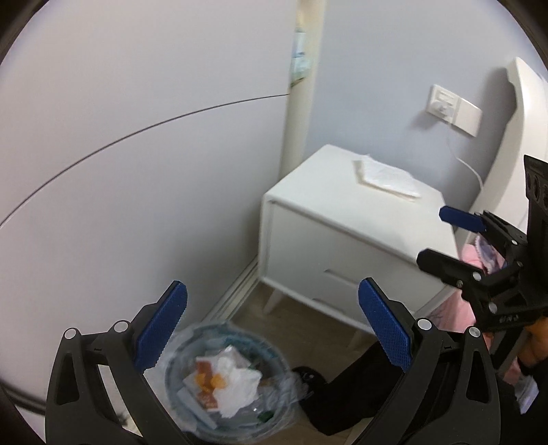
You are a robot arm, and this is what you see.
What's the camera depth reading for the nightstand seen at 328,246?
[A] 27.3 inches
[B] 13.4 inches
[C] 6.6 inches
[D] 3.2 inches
[B]

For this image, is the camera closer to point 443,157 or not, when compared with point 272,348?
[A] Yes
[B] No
[B]

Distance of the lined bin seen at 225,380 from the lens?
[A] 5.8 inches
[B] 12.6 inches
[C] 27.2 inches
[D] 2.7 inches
[B]

